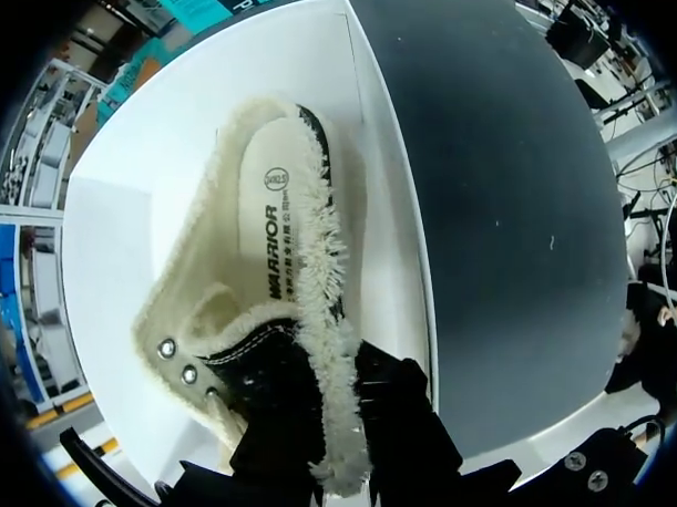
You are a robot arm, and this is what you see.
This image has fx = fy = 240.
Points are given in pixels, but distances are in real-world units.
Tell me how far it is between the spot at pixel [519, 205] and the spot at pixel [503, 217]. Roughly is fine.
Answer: Around 25 mm.
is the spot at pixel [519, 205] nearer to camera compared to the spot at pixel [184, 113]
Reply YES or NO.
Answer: YES.
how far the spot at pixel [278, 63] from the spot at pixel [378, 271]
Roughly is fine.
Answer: Around 274 mm.
